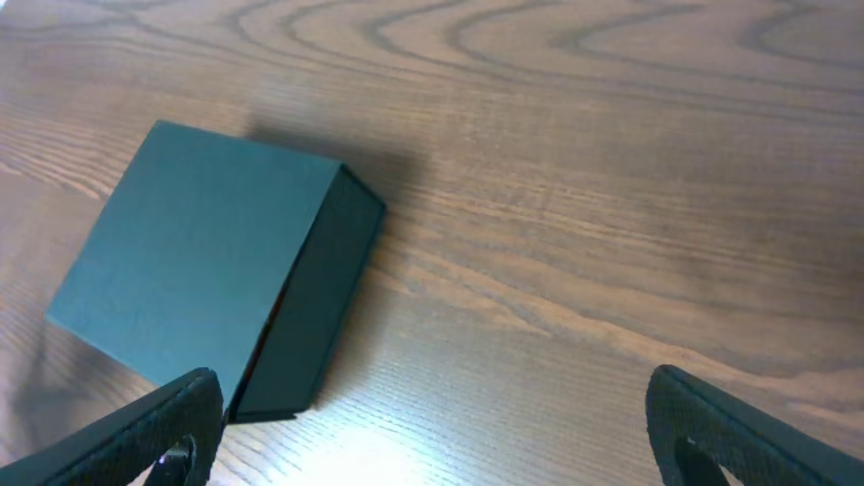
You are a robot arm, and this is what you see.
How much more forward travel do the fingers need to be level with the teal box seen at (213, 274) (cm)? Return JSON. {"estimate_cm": 19.1}
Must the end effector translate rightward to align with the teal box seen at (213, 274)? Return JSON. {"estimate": false}
